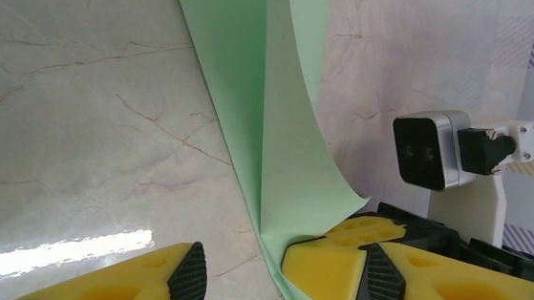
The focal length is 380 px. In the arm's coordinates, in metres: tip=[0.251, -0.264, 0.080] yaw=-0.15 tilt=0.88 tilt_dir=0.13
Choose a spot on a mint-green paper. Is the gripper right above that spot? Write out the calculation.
Mint-green paper: pixel (255, 10)
Where the gripper would land: (150, 193)
Gap right in the picture ≈ 0.051 m
Gap up in the picture ≈ 0.064 m
Picture right, in the arm's axes = (cos(yaw), sin(yaw)) = (cos(-0.15), sin(-0.15)) = (0.989, -0.149)
Picture up, in the arm's axes = (-sin(yaw), cos(yaw)) = (0.149, 0.989)
Move = gap right · picture right + gap up · picture up = 0.051 · (0.989, -0.149) + 0.064 · (0.149, 0.989) = (0.060, 0.056) m
Goal = tip + move = (0.251, -0.264) + (0.060, 0.056) = (0.311, -0.208) m
Distance to move = √(0.060² + 0.056²) = 0.082 m
Lined up (within 0.02 m)? 0.082 ≥ 0.02, so no
